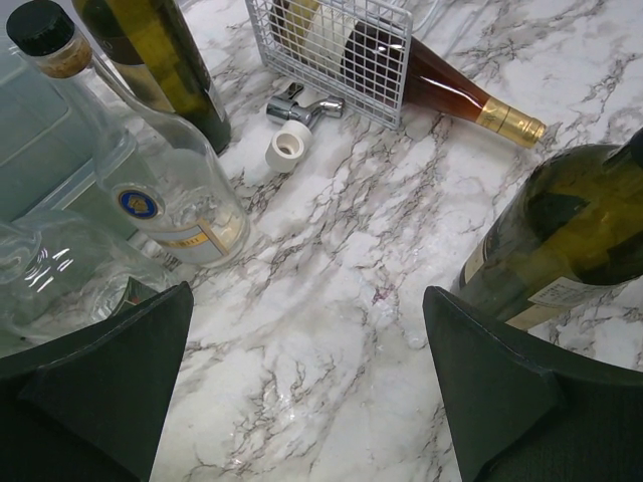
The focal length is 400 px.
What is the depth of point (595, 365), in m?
0.076
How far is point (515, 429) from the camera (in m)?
0.078
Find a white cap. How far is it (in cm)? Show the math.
Position in the image: (288, 146)
Opposite edges: (270, 167), (306, 127)
Size in pixels = sqrt((306 - 270)**2 + (167 - 127)**2) = 54 px
Real size ~ 5.8 cm
Depth = focal length * real size / size in pixels = 400 * 5.8 / 54 = 43.0 cm
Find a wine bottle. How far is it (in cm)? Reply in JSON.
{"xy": [566, 241], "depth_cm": 18.9}
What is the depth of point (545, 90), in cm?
45.9
